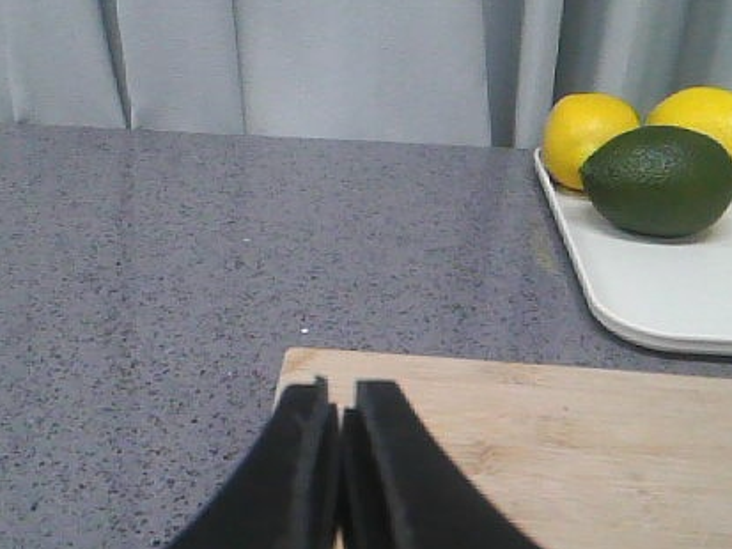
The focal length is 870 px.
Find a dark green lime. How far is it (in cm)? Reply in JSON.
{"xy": [660, 179], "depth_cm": 49.1}
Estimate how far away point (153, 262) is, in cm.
48.6
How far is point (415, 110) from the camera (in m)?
0.665
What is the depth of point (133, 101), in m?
0.663
